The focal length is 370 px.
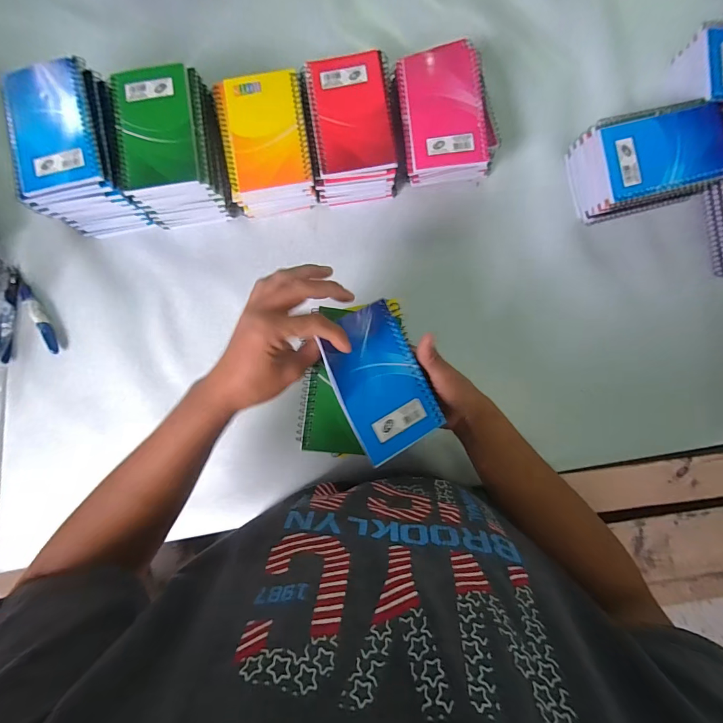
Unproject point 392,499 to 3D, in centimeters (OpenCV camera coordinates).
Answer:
(2.5, 11.3, 30.2)

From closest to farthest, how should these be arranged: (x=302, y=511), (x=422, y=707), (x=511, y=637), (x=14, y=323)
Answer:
(x=422, y=707) → (x=511, y=637) → (x=302, y=511) → (x=14, y=323)

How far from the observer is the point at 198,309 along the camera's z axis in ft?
1.529

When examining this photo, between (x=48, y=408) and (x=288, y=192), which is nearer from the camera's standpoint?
(x=288, y=192)

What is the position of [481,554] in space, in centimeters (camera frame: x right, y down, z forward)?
(7.9, 12.7, 24.4)

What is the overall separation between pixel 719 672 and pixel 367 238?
1.551 ft

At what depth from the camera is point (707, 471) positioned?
1.006 metres

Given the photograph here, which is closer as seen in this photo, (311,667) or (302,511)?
(311,667)

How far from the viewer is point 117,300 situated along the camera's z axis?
1.525 ft

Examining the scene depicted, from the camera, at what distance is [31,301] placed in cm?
46.0

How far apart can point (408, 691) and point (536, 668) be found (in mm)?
65

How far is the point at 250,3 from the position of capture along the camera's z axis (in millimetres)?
486

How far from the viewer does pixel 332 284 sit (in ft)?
0.997

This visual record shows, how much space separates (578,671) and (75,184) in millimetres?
565

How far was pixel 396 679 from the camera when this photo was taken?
0.581ft

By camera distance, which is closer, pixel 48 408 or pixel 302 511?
pixel 302 511

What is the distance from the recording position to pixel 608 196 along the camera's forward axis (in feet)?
1.338

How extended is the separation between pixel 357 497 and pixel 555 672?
159 mm

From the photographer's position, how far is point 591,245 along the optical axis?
0.457 m

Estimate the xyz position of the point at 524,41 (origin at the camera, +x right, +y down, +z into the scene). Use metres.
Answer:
(0.212, -0.415, 0.480)

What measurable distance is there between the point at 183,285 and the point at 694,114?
613 mm

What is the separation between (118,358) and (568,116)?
63.7 centimetres

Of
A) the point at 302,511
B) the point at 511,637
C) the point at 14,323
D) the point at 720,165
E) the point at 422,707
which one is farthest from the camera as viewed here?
the point at 14,323
